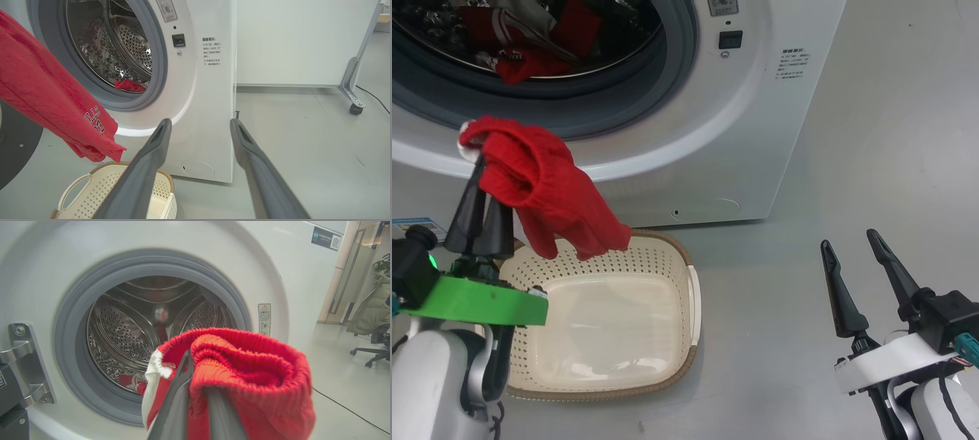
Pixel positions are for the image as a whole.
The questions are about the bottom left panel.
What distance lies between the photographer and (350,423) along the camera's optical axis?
2.322 ft

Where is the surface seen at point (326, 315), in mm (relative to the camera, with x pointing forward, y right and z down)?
(2803, 2542, -410)

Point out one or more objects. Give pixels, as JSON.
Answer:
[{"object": "steel drum", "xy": [127, 333]}]

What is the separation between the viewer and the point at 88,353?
0.276m

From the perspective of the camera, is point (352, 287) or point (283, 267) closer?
point (283, 267)

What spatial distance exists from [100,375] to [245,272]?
322mm

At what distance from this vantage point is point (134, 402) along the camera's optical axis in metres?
0.303

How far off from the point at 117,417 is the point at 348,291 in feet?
12.677

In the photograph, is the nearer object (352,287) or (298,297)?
(298,297)

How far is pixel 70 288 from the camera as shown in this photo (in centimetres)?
18.0

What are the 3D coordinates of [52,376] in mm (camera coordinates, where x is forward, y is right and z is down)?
(222, -224, 63)

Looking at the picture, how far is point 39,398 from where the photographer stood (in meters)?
0.214

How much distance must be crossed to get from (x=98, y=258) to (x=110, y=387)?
0.236 m

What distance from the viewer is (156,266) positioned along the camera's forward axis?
18.9 centimetres

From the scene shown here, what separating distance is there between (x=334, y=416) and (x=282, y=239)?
3.262 feet

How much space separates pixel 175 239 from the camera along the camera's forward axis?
183 mm

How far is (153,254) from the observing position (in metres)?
0.184

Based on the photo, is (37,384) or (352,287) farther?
(352,287)
